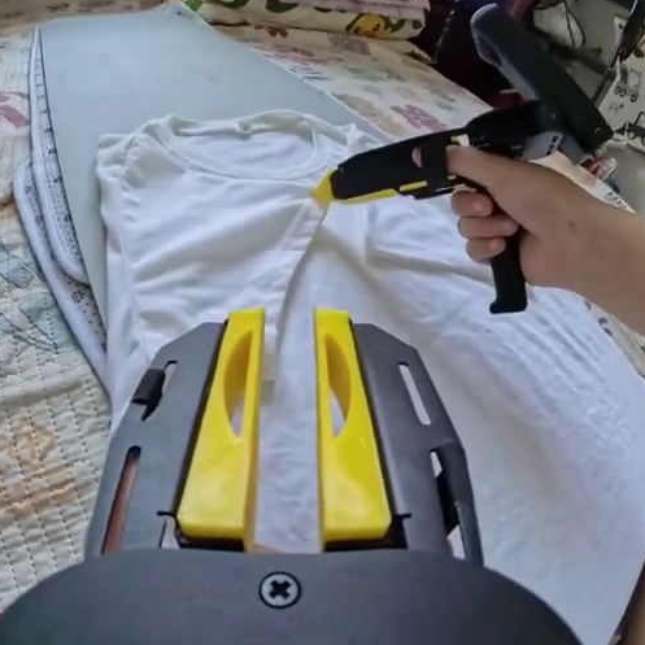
the point at (565,326) compared to the point at (194,77), nearer: The point at (565,326).
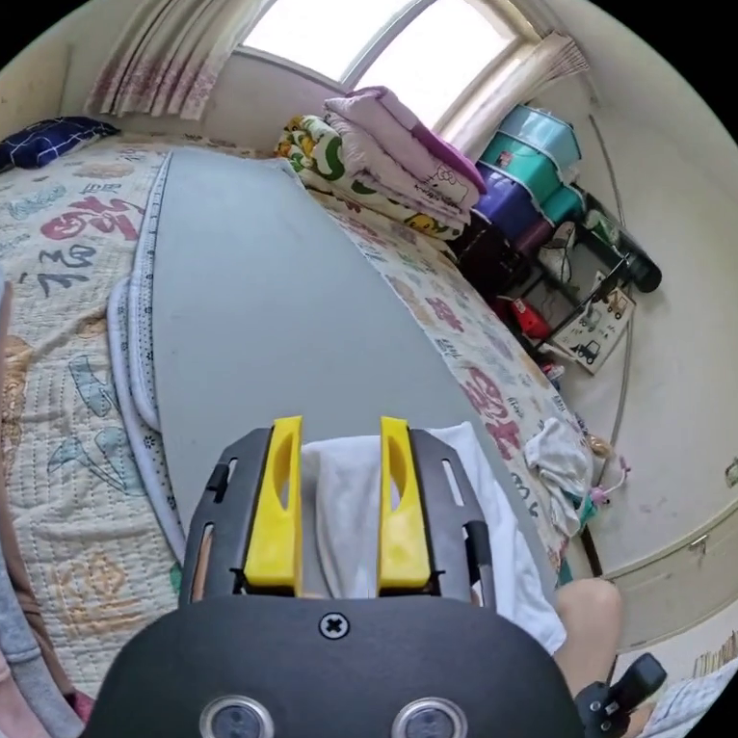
the point at (111,312) compared to the point at (263,287), nearer: The point at (111,312).
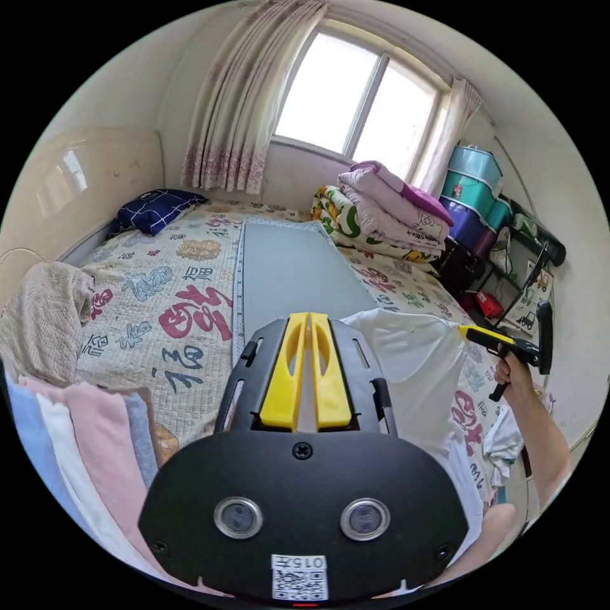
the point at (312,287) compared to the point at (300,167), nearer: The point at (312,287).
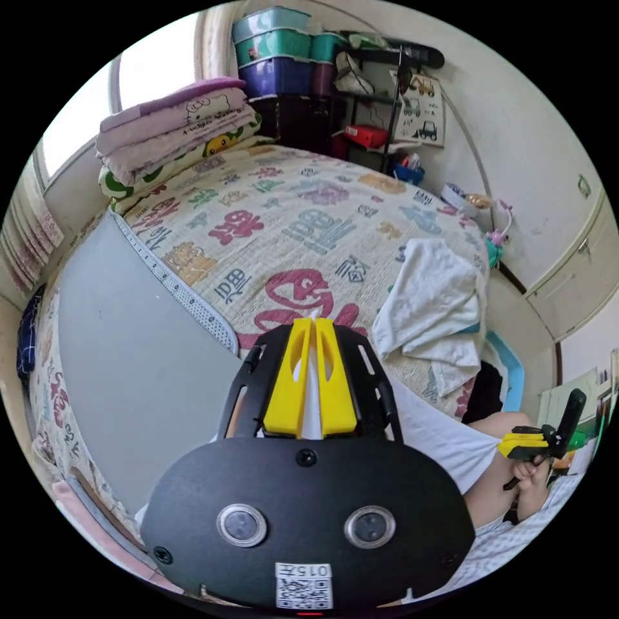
the point at (251,234) compared to the point at (293,202), nearer: The point at (251,234).
